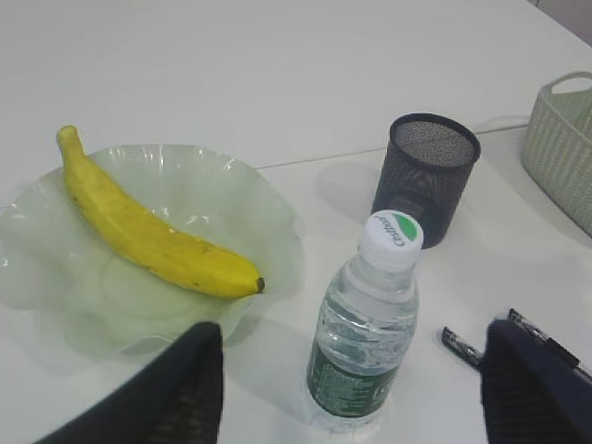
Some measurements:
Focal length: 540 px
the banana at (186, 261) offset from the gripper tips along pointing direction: 28 centimeters.
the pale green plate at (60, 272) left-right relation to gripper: Left.
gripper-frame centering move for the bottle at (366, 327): The sideways and vertical offset from the gripper's axis to the bottle at (366, 327) is 1 centimeter right and 9 centimeters down.
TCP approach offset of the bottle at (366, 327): 16 centimeters.
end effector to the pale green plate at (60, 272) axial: 27 centimeters.
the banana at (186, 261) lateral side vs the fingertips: Left.
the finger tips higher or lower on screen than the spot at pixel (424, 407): Higher.
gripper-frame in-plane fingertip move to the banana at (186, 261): It's 13 centimeters left and 11 centimeters down in the gripper's frame.
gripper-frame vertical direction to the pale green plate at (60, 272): You'd move down.
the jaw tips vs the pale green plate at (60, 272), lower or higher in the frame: Lower.
